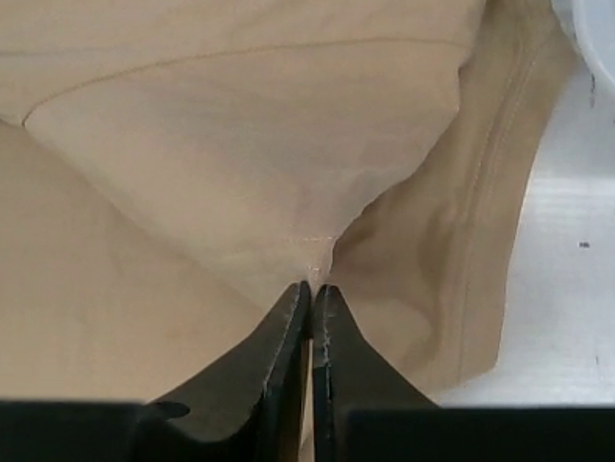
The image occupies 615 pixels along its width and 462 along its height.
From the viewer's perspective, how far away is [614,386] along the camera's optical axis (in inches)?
10.50

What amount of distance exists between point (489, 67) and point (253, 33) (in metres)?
0.111

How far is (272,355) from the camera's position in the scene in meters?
0.100

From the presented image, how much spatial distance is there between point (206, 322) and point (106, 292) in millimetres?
57

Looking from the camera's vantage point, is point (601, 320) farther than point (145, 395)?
No

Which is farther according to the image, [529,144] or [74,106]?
[74,106]

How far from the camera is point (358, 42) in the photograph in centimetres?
27.7

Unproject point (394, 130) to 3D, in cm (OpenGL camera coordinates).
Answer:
(3.8, 4.4, -26.8)

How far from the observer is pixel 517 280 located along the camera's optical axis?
0.906 ft

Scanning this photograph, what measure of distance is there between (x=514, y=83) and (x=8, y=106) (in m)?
0.252

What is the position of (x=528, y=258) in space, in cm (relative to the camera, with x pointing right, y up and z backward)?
(10.1, -1.3, -27.5)

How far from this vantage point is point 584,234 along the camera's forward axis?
0.269 metres

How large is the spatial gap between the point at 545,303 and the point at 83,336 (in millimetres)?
233

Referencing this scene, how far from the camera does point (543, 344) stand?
0.274 m

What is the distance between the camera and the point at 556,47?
0.881 feet

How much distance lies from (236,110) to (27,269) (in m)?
0.150

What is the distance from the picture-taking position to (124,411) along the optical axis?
34 mm

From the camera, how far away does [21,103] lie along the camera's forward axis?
0.317 metres

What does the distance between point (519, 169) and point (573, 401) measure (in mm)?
109

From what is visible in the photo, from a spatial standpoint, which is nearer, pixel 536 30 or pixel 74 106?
pixel 536 30

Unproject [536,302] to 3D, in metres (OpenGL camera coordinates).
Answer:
(0.105, -0.033, -0.275)
